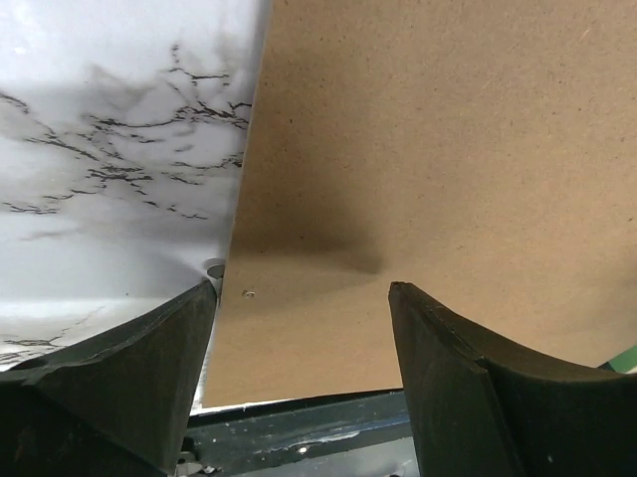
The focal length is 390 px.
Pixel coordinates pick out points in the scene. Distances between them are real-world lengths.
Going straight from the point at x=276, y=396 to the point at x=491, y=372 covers 18.8 centimetres.
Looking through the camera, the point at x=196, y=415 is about 24.3 centimetres away.
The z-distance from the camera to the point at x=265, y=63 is 9.2 centimetres.
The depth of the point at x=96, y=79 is 8.6 centimetres.
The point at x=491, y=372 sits 6.9 centimetres from the camera.
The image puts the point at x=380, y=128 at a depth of 11.1 centimetres.
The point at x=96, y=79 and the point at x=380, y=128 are 7.2 centimetres apart.
